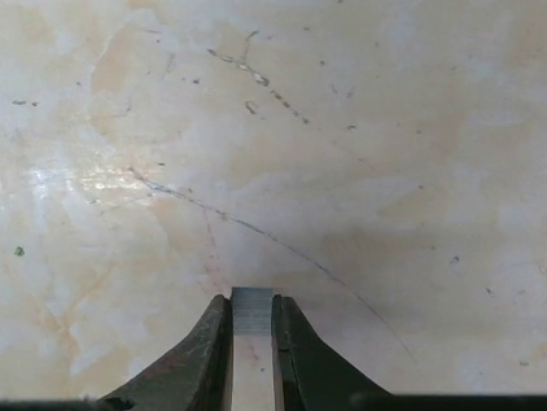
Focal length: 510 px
[INFO] the surface at (309, 160) z-depth (cm): 15
[INFO] which farther the surface at (390, 350) vs the surface at (297, 313): surface at (390, 350)
[INFO] proximity winner the surface at (491, 116) vs the surface at (309, 396): surface at (309, 396)
[INFO] the surface at (419, 250) range from camera (cm): 16
[INFO] point-to-point distance the surface at (309, 396)–the surface at (491, 116) (cm): 10
[INFO] the surface at (224, 289) z-depth (cm): 16
[INFO] Euclidean the surface at (224, 289)–the surface at (297, 313) (cm): 4
[INFO] the surface at (419, 250) to the surface at (309, 160) straight line (cm): 5
